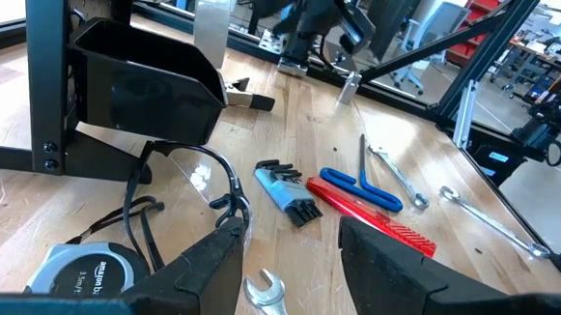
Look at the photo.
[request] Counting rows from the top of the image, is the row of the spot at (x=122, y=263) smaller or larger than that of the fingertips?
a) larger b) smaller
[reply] a)
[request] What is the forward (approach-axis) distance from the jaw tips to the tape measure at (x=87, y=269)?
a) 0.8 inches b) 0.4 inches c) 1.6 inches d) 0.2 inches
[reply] c)
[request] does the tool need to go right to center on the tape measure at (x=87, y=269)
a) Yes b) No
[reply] b)
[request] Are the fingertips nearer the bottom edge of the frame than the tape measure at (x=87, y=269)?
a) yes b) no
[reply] b)
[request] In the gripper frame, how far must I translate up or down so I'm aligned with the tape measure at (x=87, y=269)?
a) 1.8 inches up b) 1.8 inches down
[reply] b)
